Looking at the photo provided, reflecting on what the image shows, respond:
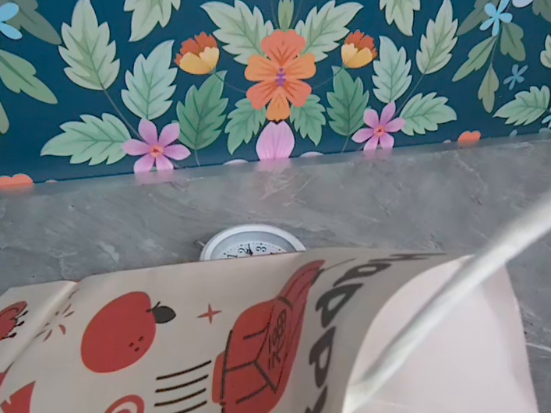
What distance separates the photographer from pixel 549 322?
16.70 inches

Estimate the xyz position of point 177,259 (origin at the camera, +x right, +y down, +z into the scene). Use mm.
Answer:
(-81, 45, 445)

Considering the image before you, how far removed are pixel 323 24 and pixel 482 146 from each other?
247 millimetres

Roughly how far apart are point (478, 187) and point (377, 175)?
11.2cm

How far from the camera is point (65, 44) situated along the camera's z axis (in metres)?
0.46

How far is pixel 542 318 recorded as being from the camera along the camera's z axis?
42.7cm

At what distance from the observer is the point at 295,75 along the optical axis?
0.54 metres

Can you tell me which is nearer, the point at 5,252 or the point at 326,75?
the point at 5,252

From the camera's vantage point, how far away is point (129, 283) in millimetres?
218

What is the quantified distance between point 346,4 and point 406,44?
80 millimetres

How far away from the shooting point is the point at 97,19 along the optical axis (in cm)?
45.9

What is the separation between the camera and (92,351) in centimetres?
19.6

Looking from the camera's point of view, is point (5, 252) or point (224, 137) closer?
point (5, 252)

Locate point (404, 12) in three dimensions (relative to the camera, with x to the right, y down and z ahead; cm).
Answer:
(12.7, -17.2, 53.1)

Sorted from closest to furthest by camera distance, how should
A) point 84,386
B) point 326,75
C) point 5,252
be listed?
point 84,386 → point 5,252 → point 326,75

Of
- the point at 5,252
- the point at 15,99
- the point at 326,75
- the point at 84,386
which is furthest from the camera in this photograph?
the point at 326,75

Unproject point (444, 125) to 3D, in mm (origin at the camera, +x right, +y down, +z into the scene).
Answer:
(202, -86, 627)

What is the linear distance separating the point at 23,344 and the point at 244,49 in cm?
34.6

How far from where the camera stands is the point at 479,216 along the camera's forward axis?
0.52 metres

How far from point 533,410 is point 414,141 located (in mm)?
500

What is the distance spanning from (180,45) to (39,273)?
0.710 feet

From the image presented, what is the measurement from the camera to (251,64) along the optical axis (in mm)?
517
